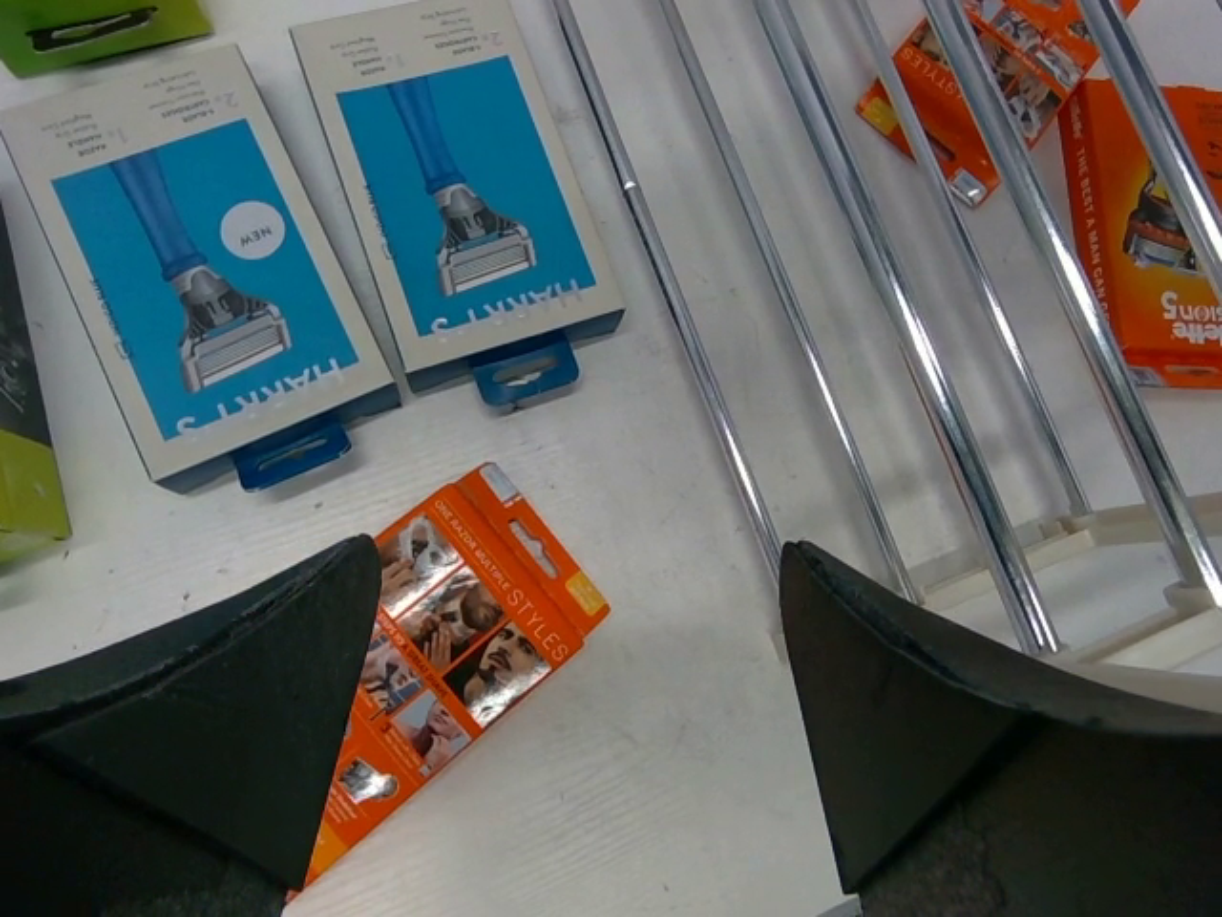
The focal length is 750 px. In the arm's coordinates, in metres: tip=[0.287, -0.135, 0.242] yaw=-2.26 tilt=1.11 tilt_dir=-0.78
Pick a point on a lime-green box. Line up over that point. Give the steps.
Lime-green box: at (44, 33)
Spot straight below the gripper: (527, 598)
Error right in the image: about -0.236 m
Error up in the image: about 0.259 m
Image right, in the arm's axes = (cos(yaw), sin(yaw)) = (cos(-2.26), sin(-2.26)) = (-0.636, -0.772)
Image up, in the arm's axes = (-sin(yaw), cos(yaw)) = (0.772, -0.636)
Move = error right * image right + error up * image up = -0.236 * (-0.636, -0.772) + 0.259 * (0.772, -0.636) = (0.350, 0.017) m
Goal = tip + move = (0.287, -0.135) + (0.350, 0.017) = (0.637, -0.118) m
Length of the move = sqrt(0.350^2 + 0.017^2) = 0.350 m
Lined up before moving (within 0.02 m)? 0.350 >= 0.02, so no
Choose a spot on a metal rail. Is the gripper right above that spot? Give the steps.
Metal rail: at (1007, 562)
Spot straight below the gripper: (527, 598)
Error right in the image: about 0.128 m
Error up in the image: about 0.004 m
Image right, in the arm's axes = (cos(yaw), sin(yaw)) = (cos(-2.26), sin(-2.26)) = (-0.636, -0.772)
Image up, in the arm's axes = (-sin(yaw), cos(yaw)) = (0.772, -0.636)
Move = error right * image right + error up * image up = 0.128 * (-0.636, -0.772) + 0.004 * (0.772, -0.636) = (-0.078, -0.101) m
Goal = tip + move = (0.287, -0.135) + (-0.078, -0.101) = (0.209, -0.236) m
Length of the move = sqrt((-0.078)^2 + (-0.101)^2) = 0.128 m
Lined up (within 0.02 m)? 0.128 >= 0.02, so no
